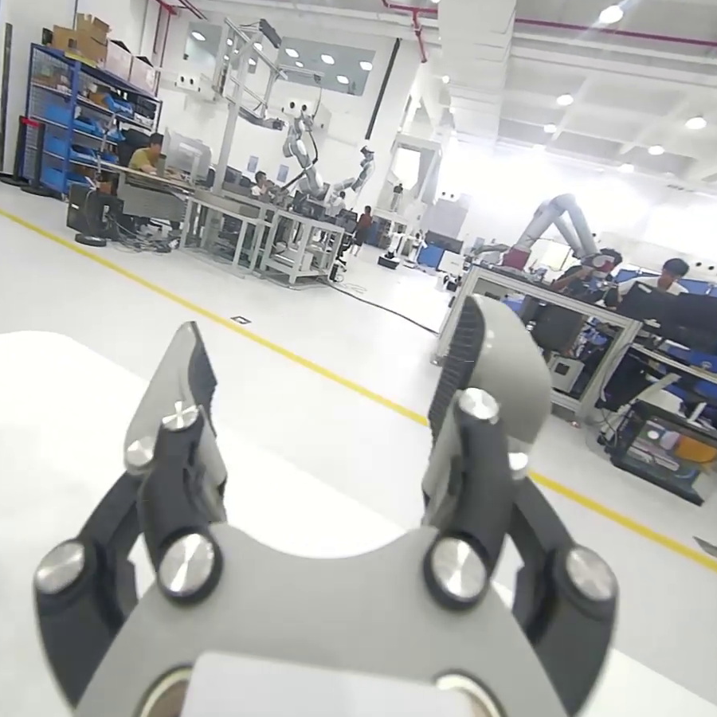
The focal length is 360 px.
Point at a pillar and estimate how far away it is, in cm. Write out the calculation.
Location: (475, 18)
Opposite edges: (438, 22), (513, 32)
Size in the image = √((513 - 438)² + (32 - 22)²) = 76 px
Real size ≈ 85.6 cm
Depth = focal length · real size / size in the image = 360 · 85.6 / 76 = 405.5 cm
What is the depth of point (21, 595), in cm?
24.4
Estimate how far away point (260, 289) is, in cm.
359.3
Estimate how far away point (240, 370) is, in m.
2.032
